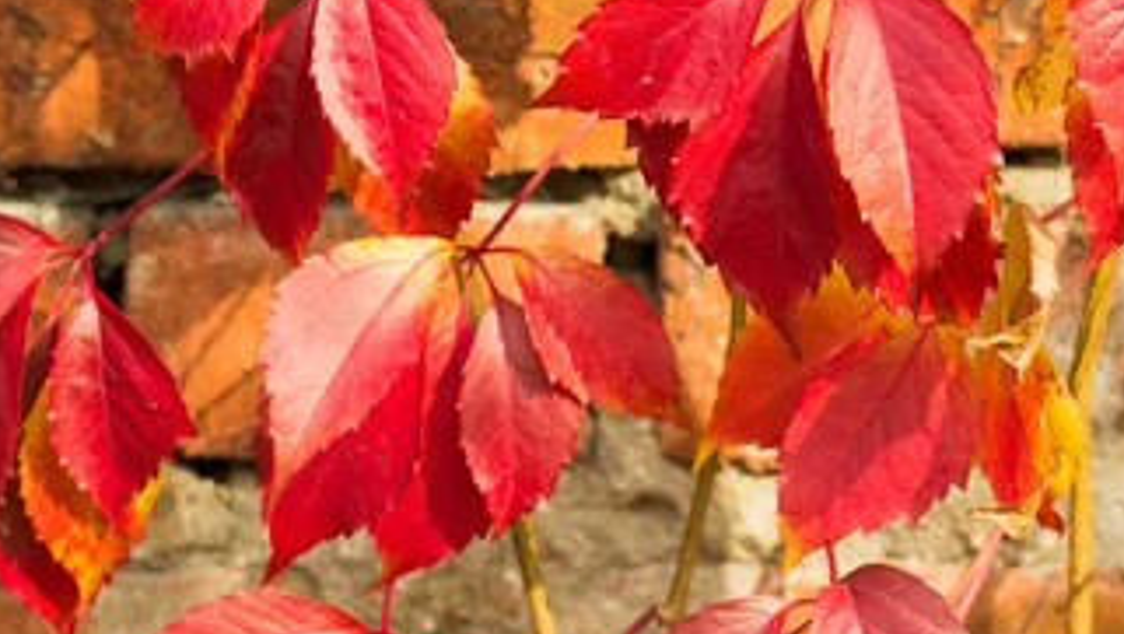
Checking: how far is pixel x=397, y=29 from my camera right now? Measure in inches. about 48.7 in
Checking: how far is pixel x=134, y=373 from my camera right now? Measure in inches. about 50.5 in
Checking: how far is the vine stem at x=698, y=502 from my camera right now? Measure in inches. about 53.5 in
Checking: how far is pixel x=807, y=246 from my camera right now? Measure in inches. about 46.9 in
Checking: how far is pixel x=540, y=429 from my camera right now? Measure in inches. about 48.9 in
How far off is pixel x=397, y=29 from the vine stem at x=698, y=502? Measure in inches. about 8.6 in
